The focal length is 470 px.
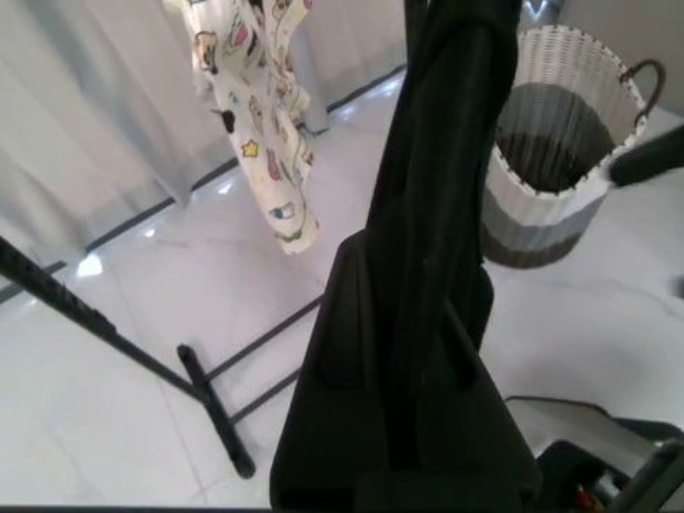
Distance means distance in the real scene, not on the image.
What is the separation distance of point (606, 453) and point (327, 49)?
140.1cm

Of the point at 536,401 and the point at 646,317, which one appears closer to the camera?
the point at 536,401

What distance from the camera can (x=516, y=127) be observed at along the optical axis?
1.32 m

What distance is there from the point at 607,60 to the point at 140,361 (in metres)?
1.17

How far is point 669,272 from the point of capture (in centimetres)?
118.8

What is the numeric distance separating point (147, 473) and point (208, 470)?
0.518 ft

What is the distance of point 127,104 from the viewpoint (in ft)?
4.37

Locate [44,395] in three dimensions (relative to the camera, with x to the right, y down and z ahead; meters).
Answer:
(-0.836, 0.392, 1.280)

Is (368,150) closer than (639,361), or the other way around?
(639,361)

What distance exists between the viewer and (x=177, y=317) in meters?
1.36

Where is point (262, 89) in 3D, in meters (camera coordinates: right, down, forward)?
(-0.106, -0.226, 0.624)

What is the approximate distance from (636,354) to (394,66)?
4.173 ft

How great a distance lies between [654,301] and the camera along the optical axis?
1.15 meters

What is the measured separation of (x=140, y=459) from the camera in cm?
113.9

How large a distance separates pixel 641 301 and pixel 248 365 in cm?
102.0

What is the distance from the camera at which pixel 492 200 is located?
3.353ft

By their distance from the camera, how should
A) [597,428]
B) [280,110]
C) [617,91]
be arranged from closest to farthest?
1. [280,110]
2. [597,428]
3. [617,91]

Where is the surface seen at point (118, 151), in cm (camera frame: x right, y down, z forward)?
(-68.7, -32.3, 141.5)

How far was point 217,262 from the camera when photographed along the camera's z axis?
144.7 centimetres

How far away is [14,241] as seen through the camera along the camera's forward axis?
54.51 inches

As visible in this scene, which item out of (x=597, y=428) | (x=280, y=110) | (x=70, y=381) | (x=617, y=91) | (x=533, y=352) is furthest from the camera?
(x=70, y=381)

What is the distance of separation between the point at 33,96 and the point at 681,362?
5.652 feet

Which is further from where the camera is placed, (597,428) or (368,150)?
(368,150)
